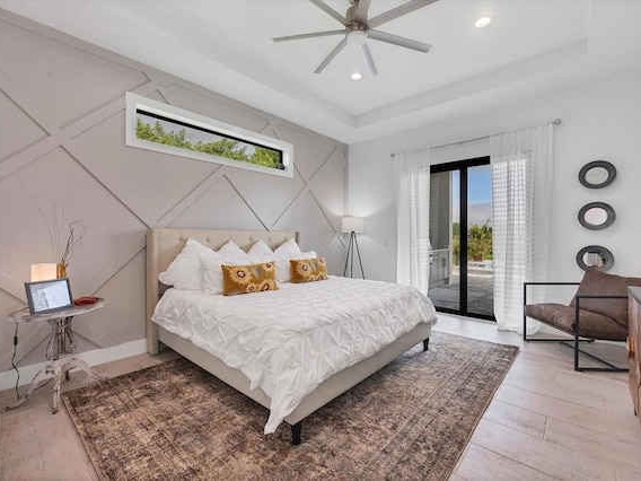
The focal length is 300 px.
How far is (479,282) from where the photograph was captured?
4381 mm

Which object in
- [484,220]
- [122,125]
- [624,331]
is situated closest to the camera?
[624,331]

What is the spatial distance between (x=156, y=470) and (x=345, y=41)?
3181 millimetres

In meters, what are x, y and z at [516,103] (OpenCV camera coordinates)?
(2.63, -1.84, 3.92)

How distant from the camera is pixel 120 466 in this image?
5.21 feet

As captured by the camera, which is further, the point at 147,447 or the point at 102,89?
the point at 102,89

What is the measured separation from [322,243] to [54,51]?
391cm

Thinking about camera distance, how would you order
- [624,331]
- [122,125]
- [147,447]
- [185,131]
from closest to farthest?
[147,447], [624,331], [122,125], [185,131]

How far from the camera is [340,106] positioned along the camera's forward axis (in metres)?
4.62

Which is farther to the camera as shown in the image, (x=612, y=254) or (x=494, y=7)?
(x=612, y=254)

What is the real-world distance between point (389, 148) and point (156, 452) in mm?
4999

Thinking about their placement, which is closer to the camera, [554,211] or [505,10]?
[505,10]

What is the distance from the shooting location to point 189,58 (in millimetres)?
3057

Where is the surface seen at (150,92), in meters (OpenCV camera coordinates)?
(-1.80, -1.58, 3.21)

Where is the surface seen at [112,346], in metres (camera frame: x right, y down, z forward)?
(-2.03, 1.03, 2.95)

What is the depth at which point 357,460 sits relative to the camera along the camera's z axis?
1.62 meters

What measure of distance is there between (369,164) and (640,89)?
11.4ft

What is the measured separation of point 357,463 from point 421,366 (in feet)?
4.66

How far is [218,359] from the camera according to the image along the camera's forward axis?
2.28 meters

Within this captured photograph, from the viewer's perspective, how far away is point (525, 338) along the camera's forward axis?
3.42 metres

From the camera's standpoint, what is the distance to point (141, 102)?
10.3 ft

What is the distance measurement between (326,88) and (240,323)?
338cm

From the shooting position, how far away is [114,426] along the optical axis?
1.93 meters
